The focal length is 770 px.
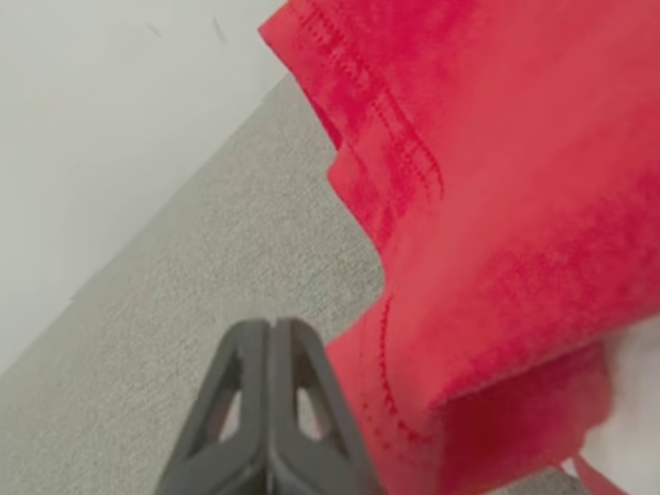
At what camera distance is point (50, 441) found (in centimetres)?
37.1

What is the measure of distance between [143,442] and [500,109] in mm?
209

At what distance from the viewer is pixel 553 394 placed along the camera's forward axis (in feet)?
0.394

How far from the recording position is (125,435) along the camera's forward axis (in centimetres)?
31.4

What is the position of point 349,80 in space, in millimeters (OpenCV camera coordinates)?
(5, -40, 182)

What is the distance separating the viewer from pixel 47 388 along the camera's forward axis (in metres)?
0.418

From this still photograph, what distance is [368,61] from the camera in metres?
0.181

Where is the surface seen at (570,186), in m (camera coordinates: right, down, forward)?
(0.033, -0.008, 0.107)

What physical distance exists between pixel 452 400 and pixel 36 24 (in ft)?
1.471

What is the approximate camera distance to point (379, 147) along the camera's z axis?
17.8 cm

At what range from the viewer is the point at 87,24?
0.481 m

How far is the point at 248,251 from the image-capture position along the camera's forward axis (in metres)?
0.324

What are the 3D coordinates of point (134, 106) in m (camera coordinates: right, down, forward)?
(-0.133, -0.096, 0.519)

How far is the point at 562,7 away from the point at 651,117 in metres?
0.050

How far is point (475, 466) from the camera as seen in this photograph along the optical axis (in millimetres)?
116
